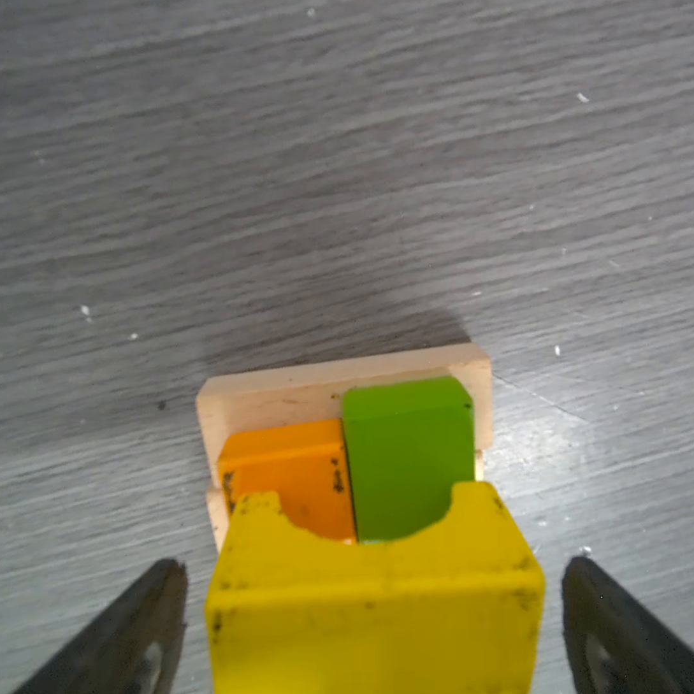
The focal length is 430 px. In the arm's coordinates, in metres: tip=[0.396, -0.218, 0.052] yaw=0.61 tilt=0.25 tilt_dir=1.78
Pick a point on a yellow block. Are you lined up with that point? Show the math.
Yellow block: at (389, 628)
Where the gripper would land: (363, 591)
Error right in the image ≈ 0.002 m
Error up in the image ≈ 0.010 m, after correcting for the viewing angle (in raw pixels, the point is below the landing spot)
Image right, in the arm's axes = (cos(yaw), sin(yaw)) = (cos(0.61), sin(0.61)) = (0.820, 0.573)
Image up, in the arm's axes = (-sin(yaw), cos(yaw)) = (-0.573, 0.820)
Move = error right × image right + error up × image up = 0.002 × (0.820, 0.573) + 0.010 × (-0.573, 0.820) = (-0.004, 0.009) m
Target = tip + move = (0.396, -0.218) + (-0.004, 0.009) = (0.392, -0.209) m
Distance to move = √((-0.004)² + 0.009²) = 0.010 m
Lined up (within 0.02 m)? 0.010 < 0.02, so yes
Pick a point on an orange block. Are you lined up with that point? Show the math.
Orange block: at (292, 461)
Where the gripper would land: (363, 591)
Error right in the image ≈ -0.015 m
Error up in the image ≈ 0.026 m
Image right, in the arm's axes = (cos(yaw), sin(yaw)) = (cos(0.61), sin(0.61)) = (0.820, 0.573)
Image up, in the arm's axes = (-sin(yaw), cos(yaw)) = (-0.573, 0.820)
Move = error right × image right + error up × image up = -0.015 × (0.820, 0.573) + 0.026 × (-0.573, 0.820) = (-0.027, 0.013) m
Target = tip + move = (0.396, -0.218) + (-0.027, 0.013) = (0.369, -0.205) m
Distance to move = √((-0.027)² + 0.013²) = 0.030 m
Lined up (within 0.02 m)? 0.030 ≥ 0.02, so no
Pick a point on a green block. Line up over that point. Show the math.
Green block: at (411, 420)
Where the gripper would land: (363, 591)
Error right in the image ≈ 0.012 m
Error up in the image ≈ 0.034 m
Image right, in the arm's axes = (cos(yaw), sin(yaw)) = (cos(0.61), sin(0.61)) = (0.820, 0.573)
Image up, in the arm's axes = (-sin(yaw), cos(yaw)) = (-0.573, 0.820)
Move = error right × image right + error up × image up = 0.012 × (0.820, 0.573) + 0.034 × (-0.573, 0.820) = (-0.010, 0.035) m
Target = tip + move = (0.396, -0.218) + (-0.010, 0.035) = (0.386, -0.183) m
Distance to move = √((-0.010)² + 0.035²) = 0.036 m
Already lined up (within 0.02 m)? 0.036 ≥ 0.02, so no
